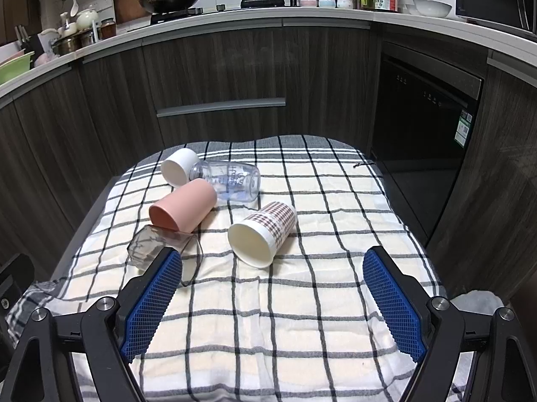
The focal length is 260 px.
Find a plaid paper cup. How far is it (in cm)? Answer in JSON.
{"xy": [262, 232], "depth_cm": 32.3}
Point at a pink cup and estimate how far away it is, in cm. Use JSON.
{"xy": [182, 205], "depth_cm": 38.2}
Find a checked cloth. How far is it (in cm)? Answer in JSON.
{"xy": [311, 329], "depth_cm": 27.3}
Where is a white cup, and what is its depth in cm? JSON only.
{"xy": [179, 166], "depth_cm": 48.7}
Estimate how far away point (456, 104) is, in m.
0.51
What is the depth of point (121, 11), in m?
1.21
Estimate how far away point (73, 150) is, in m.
0.95
